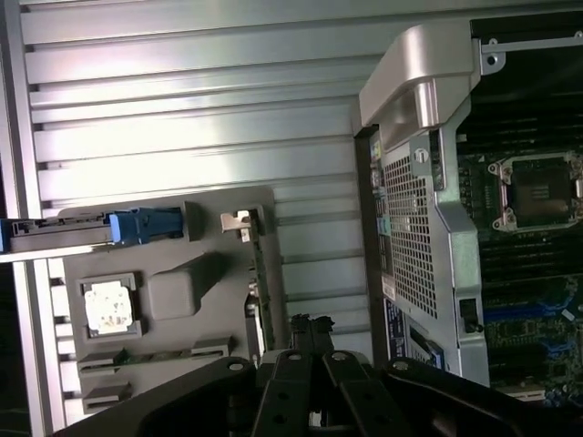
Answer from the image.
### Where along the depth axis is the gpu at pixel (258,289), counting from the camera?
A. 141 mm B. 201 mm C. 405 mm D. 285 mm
D. 285 mm

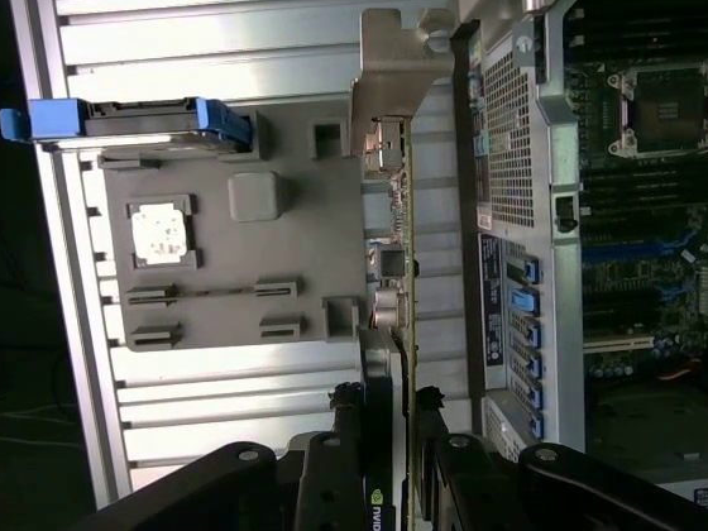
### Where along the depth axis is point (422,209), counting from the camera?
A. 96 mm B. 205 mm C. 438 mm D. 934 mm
C. 438 mm

